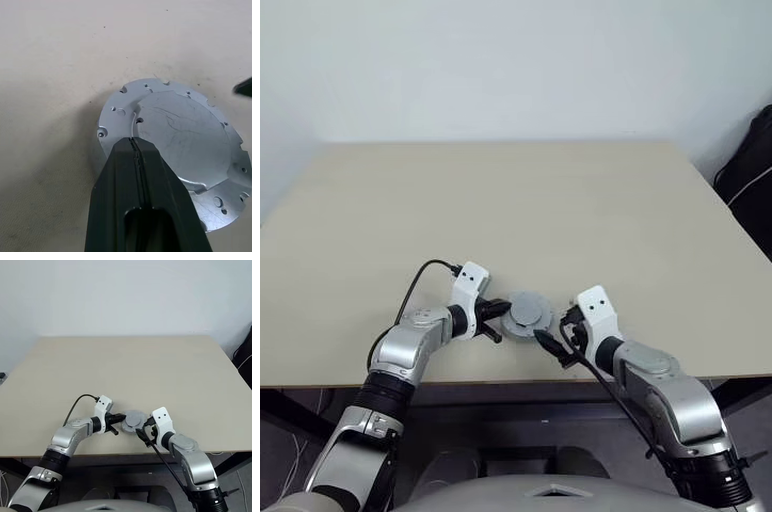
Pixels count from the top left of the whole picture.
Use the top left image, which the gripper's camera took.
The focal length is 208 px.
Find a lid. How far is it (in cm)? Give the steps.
Location: (184, 144)
Endpoints: (112, 94), (249, 196)
Size in pixels = sqrt((249 - 112)**2 + (196 - 94)**2) = 171 px
Physical size ~ 9.2 cm
Depth = focal length * physical size / size in pixels = 208 * 9.2 / 171 = 11.2 cm
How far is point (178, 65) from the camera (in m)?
0.203
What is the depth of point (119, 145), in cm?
8.7
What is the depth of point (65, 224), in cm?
10.2
